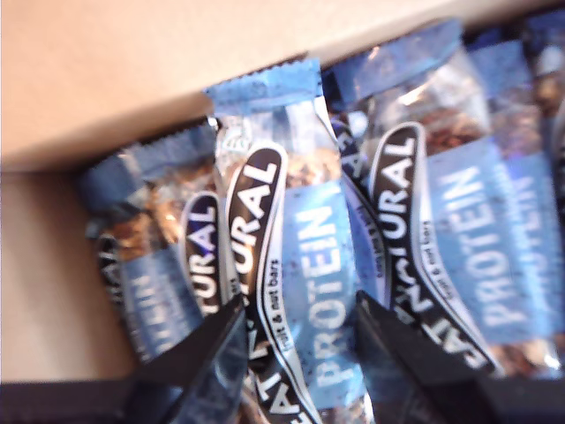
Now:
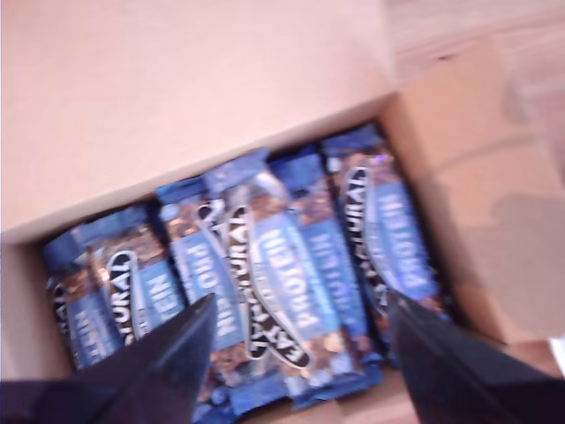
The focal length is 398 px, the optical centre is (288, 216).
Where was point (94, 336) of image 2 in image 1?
[163, 312]
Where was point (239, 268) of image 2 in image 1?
[394, 228]
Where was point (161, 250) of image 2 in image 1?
hidden
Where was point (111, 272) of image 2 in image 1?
[189, 222]
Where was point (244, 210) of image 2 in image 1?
[410, 132]
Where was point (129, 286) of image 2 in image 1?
[215, 246]
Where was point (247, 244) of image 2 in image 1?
[410, 190]
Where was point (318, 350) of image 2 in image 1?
[512, 360]
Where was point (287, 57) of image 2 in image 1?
out of view
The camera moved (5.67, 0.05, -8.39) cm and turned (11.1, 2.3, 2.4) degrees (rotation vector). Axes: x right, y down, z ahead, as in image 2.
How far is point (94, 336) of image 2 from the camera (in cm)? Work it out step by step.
Match in image 1: (163, 312)
Lens distortion: small
With the camera's turn undone = (163, 312) rotated by (-11.1, -2.3, -2.4) degrees = (142, 407)
Parallax in y = 407 − 336 = 71 px
Pixels from centre = 407 − 216 = 191 px
Depth = (focal length × move down − pixels from centre × move ahead) / parallax = (398 × 0.05 − 191 × (-8.39)) / 71 = (19.9 − (-1602.49)) / 71 = 1622.39 / 71 = 22.9 cm
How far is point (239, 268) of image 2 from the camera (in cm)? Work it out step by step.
Match in image 1: (394, 228)
Lens distortion: small
With the camera's turn undone = (394, 228) rotated by (-11.1, -2.3, -2.4) degrees = (381, 302)
Parallax in x = 381 − 239 = 142 px
Pixels from centre = 381 − 288 = 93 px
Depth = (focal length × move right − pixels from centre × move ahead) / parallax = (398 × 5.67 − 93 × (-8.39)) / 142 = (2256.66 − (-780.27)) / 142 = 3036.93 / 142 = 21.4 cm
